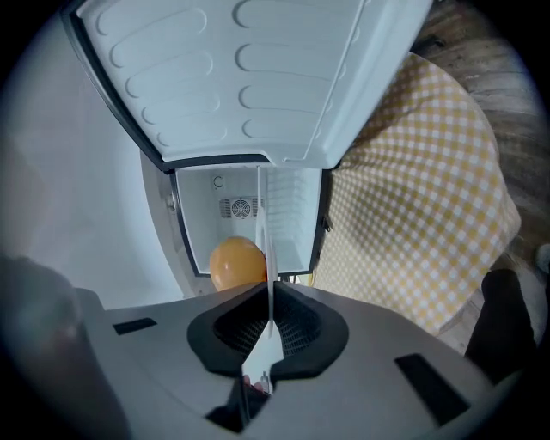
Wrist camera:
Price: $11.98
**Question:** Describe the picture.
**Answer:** A gripper reaches toward a small open fridge or cooler with a round orange object at its opening, beside a yellow and white checkered cloth.

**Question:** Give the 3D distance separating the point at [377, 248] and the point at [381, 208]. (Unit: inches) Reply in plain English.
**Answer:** 3.4 inches or so.

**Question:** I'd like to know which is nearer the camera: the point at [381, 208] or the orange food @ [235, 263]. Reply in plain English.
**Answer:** It's the orange food @ [235, 263].

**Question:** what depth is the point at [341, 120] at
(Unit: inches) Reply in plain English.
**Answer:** Maybe 8.0 inches.

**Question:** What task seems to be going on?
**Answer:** A round orange object seems to be being put into or taken out of a small fridge or cooler.

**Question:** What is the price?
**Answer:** $11.98

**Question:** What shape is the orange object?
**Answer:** Round, like a ball

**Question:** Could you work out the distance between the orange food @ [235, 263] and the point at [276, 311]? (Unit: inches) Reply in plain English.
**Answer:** ~2.3 inches

